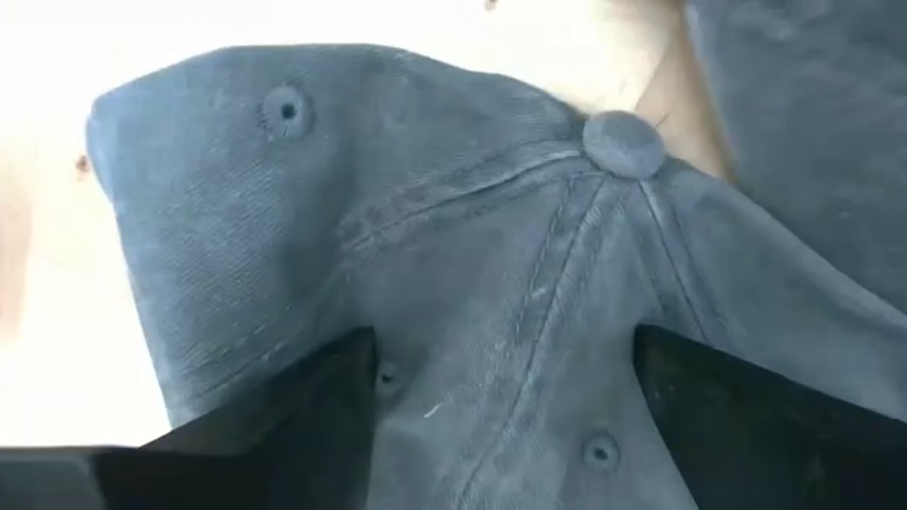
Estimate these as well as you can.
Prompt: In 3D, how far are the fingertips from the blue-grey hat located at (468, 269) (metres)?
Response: 0.021 metres

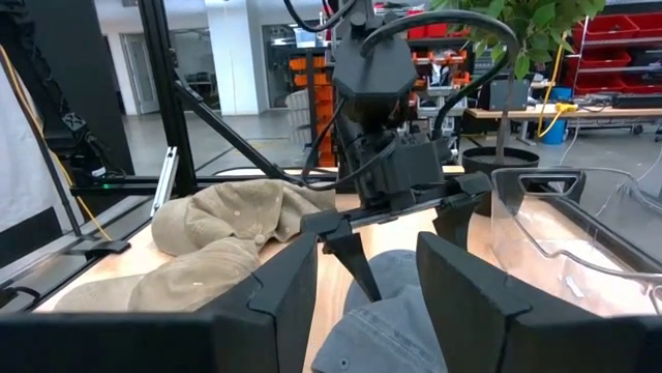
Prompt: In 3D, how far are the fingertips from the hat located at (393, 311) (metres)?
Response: 0.168 metres

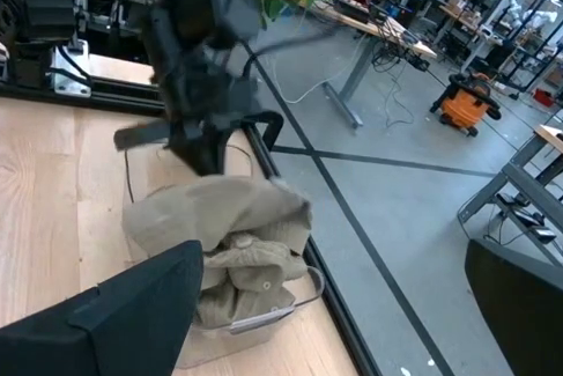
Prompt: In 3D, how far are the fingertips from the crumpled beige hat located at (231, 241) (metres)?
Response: 0.263 metres

